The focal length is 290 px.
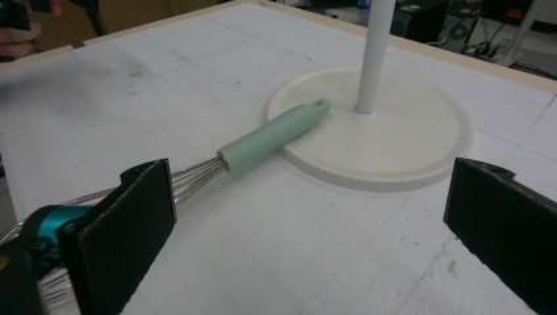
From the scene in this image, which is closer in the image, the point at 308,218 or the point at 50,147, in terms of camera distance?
the point at 308,218

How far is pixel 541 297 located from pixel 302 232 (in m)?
0.148

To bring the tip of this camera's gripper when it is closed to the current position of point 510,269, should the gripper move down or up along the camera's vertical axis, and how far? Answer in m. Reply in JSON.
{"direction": "down", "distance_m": 0.020}

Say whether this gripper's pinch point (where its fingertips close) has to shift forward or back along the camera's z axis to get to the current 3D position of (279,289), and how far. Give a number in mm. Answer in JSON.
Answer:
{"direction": "forward", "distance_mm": 64}

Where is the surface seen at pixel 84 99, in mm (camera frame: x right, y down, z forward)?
(-249, -76, 365)

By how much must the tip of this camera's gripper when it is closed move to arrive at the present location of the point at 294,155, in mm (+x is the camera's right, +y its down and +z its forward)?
(6, -11, 140)

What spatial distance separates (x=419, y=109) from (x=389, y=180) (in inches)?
4.40

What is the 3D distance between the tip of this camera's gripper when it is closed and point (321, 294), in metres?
0.098

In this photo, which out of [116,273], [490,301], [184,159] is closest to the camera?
[116,273]

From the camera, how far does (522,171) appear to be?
0.238 metres

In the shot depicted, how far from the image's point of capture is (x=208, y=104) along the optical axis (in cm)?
34.1

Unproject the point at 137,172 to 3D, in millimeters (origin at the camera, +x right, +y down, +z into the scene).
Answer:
(-37, 4, 76)

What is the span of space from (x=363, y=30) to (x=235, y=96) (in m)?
0.281

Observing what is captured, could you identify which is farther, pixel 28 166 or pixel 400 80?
pixel 400 80

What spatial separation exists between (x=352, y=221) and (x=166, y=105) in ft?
0.845

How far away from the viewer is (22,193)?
249 mm

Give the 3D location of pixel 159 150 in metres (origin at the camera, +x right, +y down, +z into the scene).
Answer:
(-0.117, -0.008, 0.283)

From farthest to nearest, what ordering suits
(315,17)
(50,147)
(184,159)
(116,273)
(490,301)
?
(315,17)
(50,147)
(184,159)
(490,301)
(116,273)

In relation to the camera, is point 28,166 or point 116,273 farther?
point 28,166

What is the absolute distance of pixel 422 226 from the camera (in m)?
0.203

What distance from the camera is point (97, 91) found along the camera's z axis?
379 millimetres

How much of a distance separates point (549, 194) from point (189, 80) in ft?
1.292

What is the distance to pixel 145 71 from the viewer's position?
0.415 meters

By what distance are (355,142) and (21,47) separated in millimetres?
391

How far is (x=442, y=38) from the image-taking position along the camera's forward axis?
59.97 inches

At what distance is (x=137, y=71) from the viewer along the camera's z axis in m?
0.418

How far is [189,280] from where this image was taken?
18.4 centimetres
